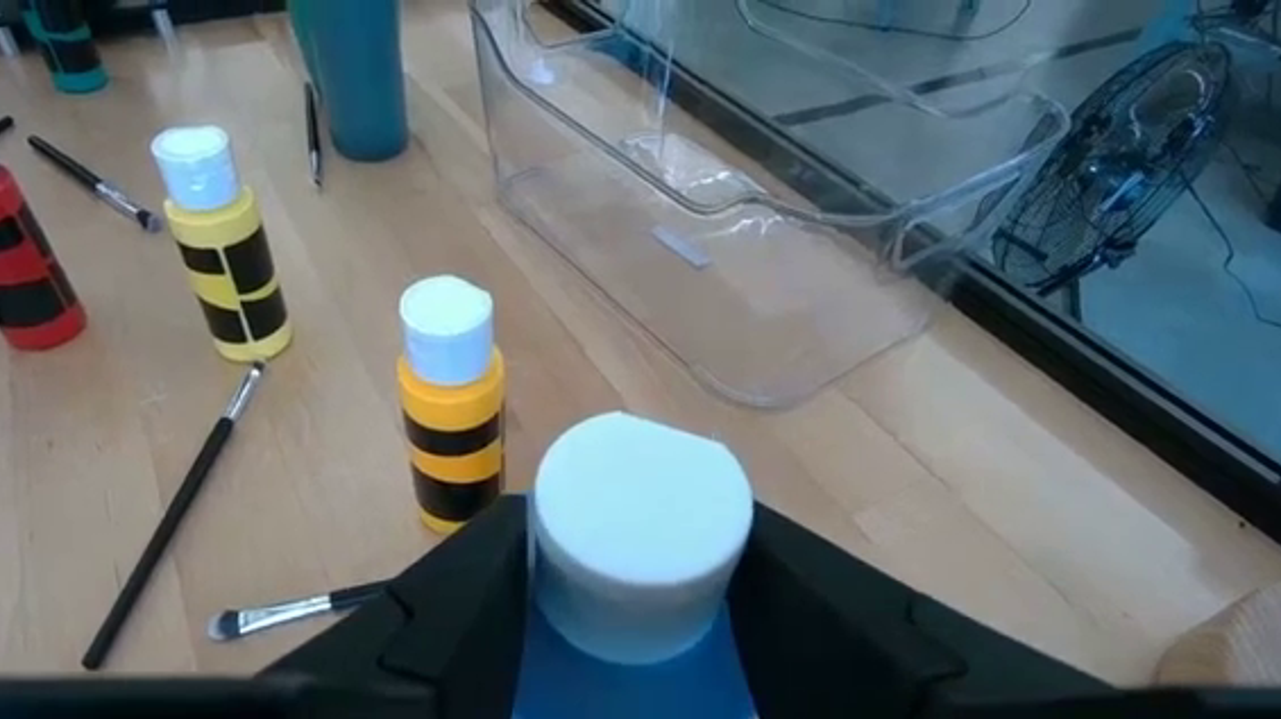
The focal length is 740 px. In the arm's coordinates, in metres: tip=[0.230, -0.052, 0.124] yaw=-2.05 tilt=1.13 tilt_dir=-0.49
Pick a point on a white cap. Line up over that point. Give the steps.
White cap: at (633, 534)
Spot straight below the gripper: (635, 526)
Error right in the image: about -0.002 m
Error up in the image: about -0.013 m
Image right, in the arm's axes = (cos(yaw), sin(yaw)) = (cos(-2.05), sin(-2.05)) = (-0.461, -0.887)
Image up, in the arm's axes = (-sin(yaw), cos(yaw)) = (0.887, -0.461)
Move = error right * image right + error up * image up = -0.002 * (-0.461, -0.887) + (-0.013) * (0.887, -0.461) = (-0.011, 0.008) m
New position = tip + move = (0.230, -0.052) + (-0.011, 0.008) = (0.219, -0.044) m
Distance to move = sqrt((-0.011)^2 + 0.008^2) = 0.014 m
Lined up to begin with (within 0.02 m)? 0.014 < 0.02, so yes
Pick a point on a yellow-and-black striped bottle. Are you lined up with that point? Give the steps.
Yellow-and-black striped bottle: at (447, 409)
Spot straight below the gripper: (635, 526)
Error right in the image: about -0.044 m
Error up in the image: about 0.091 m
Image right, in the arm's axes = (cos(yaw), sin(yaw)) = (cos(-2.05), sin(-2.05)) = (-0.461, -0.887)
Image up, in the arm's axes = (-sin(yaw), cos(yaw)) = (0.887, -0.461)
Move = error right * image right + error up * image up = -0.044 * (-0.461, -0.887) + 0.091 * (0.887, -0.461) = (0.101, -0.003) m
New position = tip + move = (0.230, -0.052) + (0.101, -0.003) = (0.331, -0.055) m
Distance to move = sqrt(0.101^2 + (-0.003)^2) = 0.101 m
Lined up (within 0.02 m)? 0.101 >= 0.02, so no
